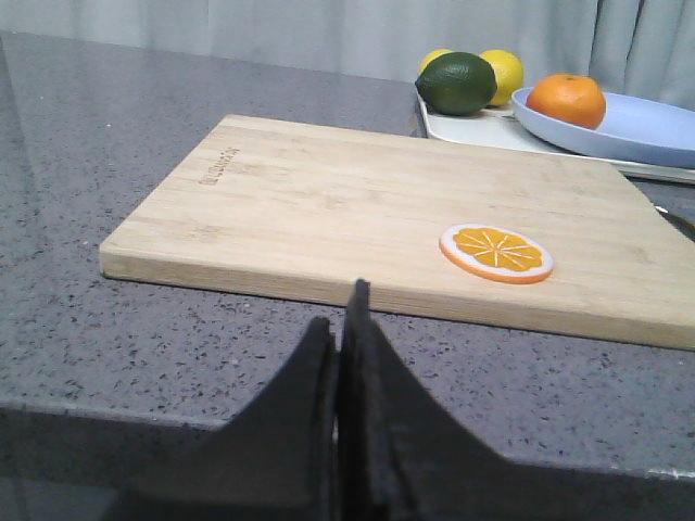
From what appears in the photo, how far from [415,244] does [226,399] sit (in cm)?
13.4

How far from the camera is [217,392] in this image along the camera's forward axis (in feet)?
0.653

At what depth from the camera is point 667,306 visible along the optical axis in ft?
0.855

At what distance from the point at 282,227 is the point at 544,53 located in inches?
23.68

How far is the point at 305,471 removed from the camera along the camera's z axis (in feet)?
0.203

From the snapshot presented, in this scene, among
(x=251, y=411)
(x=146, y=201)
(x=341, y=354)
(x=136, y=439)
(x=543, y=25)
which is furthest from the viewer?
(x=543, y=25)

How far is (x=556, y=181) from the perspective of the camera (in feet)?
1.315

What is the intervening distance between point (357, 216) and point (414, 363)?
10.8 cm

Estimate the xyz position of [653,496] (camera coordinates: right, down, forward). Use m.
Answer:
(0.109, 0.093, 0.192)

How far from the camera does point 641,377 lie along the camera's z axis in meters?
0.235

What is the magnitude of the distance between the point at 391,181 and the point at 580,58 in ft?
1.650

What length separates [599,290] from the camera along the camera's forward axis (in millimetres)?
266

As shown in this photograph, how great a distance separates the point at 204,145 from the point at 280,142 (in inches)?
2.28

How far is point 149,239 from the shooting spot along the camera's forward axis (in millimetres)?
260

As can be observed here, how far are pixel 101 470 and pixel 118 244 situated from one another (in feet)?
0.334

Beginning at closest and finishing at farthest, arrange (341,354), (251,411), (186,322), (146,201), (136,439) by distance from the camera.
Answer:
(251,411) < (341,354) < (136,439) < (186,322) < (146,201)

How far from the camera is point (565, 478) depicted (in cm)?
18.9

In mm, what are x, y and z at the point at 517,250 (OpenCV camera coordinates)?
(90, 7, 284)

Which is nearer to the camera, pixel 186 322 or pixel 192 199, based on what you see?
pixel 186 322

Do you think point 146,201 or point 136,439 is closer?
point 136,439

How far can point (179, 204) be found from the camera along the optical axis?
29.6cm

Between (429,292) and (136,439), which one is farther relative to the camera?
(429,292)

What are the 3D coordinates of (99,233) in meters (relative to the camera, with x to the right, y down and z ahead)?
(-0.135, -0.001, 0.291)
